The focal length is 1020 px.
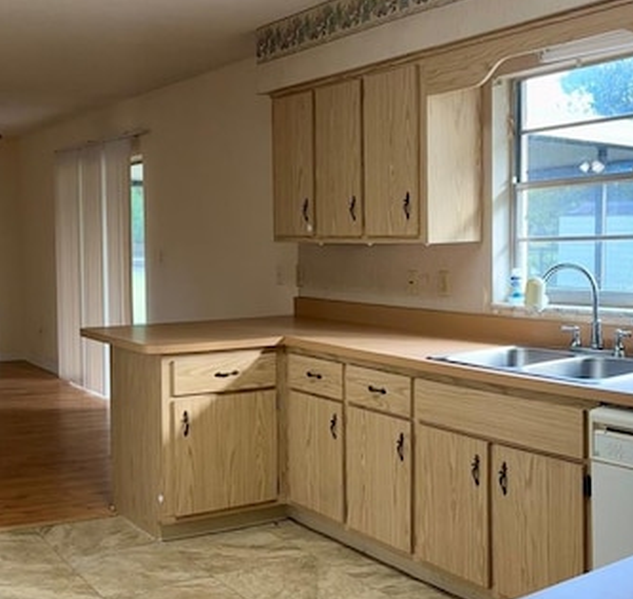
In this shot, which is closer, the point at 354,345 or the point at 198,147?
the point at 354,345

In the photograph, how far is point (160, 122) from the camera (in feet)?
22.2

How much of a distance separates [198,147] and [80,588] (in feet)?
10.9

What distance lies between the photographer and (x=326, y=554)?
3.94 metres

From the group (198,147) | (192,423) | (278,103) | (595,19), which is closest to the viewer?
(595,19)

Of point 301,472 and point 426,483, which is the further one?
point 301,472

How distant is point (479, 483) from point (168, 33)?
2881 millimetres

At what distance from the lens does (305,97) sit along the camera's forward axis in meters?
4.69

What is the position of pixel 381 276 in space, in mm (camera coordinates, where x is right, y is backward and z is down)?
(290, -4645, -101)

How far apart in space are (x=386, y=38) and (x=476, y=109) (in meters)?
0.46

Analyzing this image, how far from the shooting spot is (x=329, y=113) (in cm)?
452

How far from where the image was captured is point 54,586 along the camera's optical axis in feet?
11.7

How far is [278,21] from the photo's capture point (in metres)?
4.90

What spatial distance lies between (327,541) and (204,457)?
607mm

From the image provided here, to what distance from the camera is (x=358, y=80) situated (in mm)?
4354

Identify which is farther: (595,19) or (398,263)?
(398,263)

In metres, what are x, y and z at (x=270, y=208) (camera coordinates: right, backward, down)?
(-0.25, -5.49, -0.49)

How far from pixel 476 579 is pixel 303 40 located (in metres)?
2.61

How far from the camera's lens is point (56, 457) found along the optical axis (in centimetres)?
572

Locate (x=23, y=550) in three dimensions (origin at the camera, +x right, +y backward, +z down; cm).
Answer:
(-117, -397, 100)

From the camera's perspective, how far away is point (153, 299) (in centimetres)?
701

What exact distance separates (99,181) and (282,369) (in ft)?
13.6

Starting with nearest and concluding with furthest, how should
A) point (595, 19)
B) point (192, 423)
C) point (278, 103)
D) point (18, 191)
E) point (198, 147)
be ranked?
point (595, 19) → point (192, 423) → point (278, 103) → point (198, 147) → point (18, 191)
